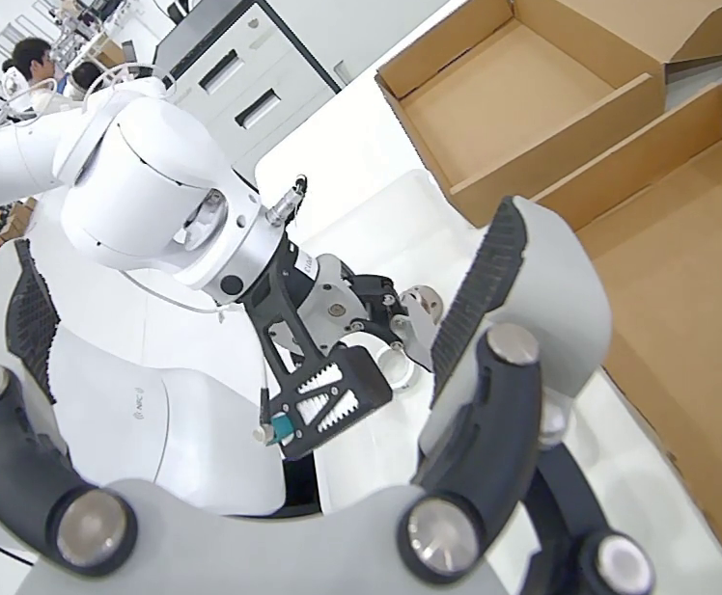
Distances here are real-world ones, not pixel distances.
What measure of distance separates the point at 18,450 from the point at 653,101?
21.97 inches

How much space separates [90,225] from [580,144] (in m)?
0.457

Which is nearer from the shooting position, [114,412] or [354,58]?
[114,412]

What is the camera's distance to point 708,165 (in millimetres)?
441

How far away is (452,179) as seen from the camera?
0.601 m

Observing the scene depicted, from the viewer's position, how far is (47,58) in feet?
6.118

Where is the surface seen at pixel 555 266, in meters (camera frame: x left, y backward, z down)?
(-0.033, -0.088, -0.006)

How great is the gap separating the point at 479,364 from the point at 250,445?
56.5 cm

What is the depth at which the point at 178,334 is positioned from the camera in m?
2.305

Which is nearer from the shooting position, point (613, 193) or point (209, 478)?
point (613, 193)

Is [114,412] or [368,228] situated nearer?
[114,412]

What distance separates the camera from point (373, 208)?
659 millimetres

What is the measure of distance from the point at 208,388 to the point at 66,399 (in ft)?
0.616

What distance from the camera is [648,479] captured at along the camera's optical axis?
0.377 metres

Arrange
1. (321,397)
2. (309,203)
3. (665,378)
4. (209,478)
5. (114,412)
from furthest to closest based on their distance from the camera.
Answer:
1. (309,203)
2. (209,478)
3. (114,412)
4. (665,378)
5. (321,397)

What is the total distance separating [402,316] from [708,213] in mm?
289

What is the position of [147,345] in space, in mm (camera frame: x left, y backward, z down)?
(1187, -2455, 281)

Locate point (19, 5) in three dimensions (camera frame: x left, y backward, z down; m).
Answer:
(3.906, -4.212, -3.307)

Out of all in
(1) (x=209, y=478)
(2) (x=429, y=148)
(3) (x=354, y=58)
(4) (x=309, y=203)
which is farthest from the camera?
(3) (x=354, y=58)

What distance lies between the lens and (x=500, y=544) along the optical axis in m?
0.411

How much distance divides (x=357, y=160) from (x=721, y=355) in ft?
1.683

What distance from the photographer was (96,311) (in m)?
2.991

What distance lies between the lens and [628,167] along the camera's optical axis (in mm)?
440
